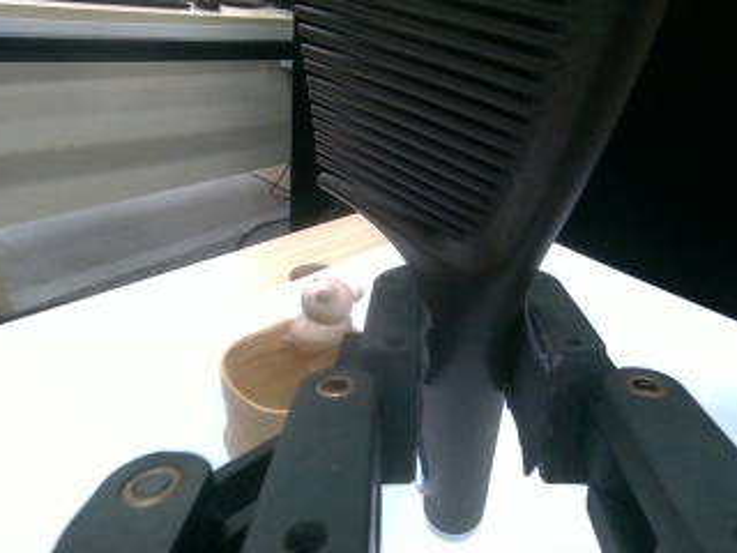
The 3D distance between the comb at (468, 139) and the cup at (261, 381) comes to twenty-three centimetres.
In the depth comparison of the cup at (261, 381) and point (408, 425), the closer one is point (408, 425).
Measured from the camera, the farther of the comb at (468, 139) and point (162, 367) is point (162, 367).
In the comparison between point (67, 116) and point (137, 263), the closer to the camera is point (67, 116).
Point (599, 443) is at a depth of seven centimetres.
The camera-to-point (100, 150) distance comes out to one hundred thirty-seven centimetres.
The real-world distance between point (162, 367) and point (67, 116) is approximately one hundred twenty centimetres.
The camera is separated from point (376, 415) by seven centimetres.
